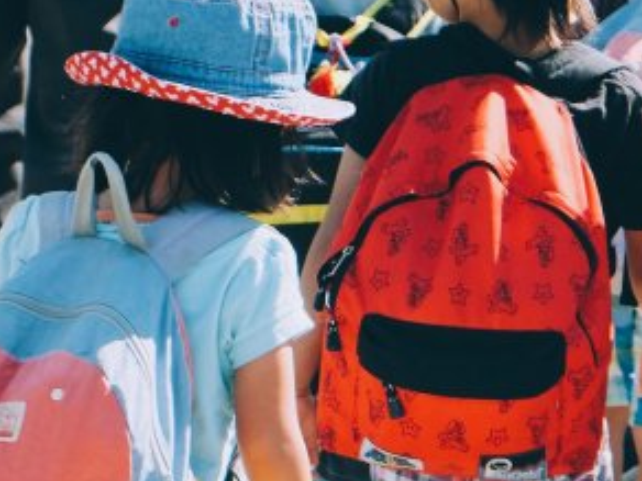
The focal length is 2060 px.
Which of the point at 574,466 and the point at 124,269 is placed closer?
the point at 124,269

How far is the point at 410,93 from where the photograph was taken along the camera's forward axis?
3.19 metres

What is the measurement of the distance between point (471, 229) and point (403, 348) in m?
0.21

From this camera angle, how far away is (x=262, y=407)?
2665mm

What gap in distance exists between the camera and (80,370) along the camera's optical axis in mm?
2437

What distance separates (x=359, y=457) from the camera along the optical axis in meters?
3.18

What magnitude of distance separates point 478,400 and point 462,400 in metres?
0.02

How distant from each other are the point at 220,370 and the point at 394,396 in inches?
19.4

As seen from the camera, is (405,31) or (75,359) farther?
(405,31)

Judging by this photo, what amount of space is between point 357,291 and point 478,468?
32 cm

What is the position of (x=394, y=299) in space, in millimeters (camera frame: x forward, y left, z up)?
(3032, -108, -87)

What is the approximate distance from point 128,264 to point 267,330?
0.20 meters

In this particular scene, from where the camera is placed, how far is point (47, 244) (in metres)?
2.68

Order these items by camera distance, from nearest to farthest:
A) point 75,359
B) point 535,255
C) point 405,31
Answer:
1. point 75,359
2. point 535,255
3. point 405,31

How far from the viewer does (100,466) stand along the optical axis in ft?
8.02

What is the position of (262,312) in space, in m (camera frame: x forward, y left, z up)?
(2.62, 0.07, -0.09)

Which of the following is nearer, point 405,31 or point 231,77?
point 231,77

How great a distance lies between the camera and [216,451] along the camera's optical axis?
106 inches

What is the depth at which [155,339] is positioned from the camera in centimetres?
251

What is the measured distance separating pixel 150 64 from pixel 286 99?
18 centimetres

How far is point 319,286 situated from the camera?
319 centimetres

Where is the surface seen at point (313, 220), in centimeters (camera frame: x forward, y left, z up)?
(410, 2, 4)

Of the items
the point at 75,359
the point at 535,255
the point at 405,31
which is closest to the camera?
the point at 75,359
